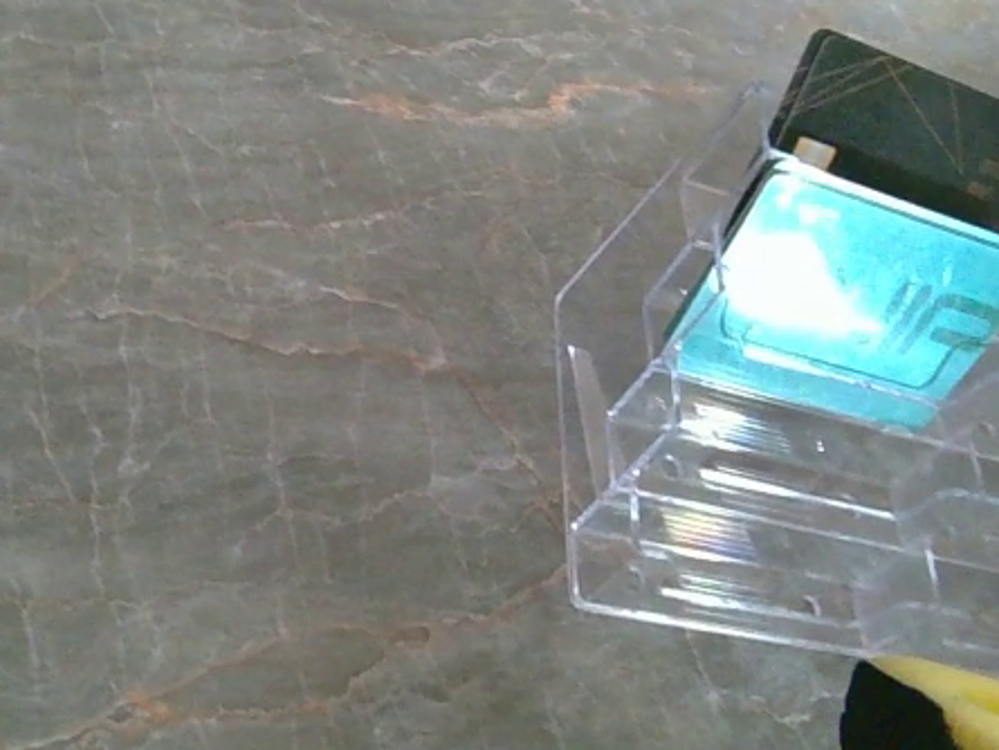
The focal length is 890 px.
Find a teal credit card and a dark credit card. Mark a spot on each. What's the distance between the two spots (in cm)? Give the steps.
Teal credit card: pixel (849, 302), depth ≈ 22.2 cm
Dark credit card: pixel (905, 131), depth ≈ 21.8 cm
Offset in the image plane ≈ 4.4 cm
Depth offset = 22.2 - 21.8 = 0.4 cm
Straight-line distance = √(offset in the image plane² + depth offset²) = √(4.4² + 0.4²) = 4.4 cm
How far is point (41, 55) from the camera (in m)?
0.264
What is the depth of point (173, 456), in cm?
21.8
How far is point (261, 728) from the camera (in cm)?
19.5
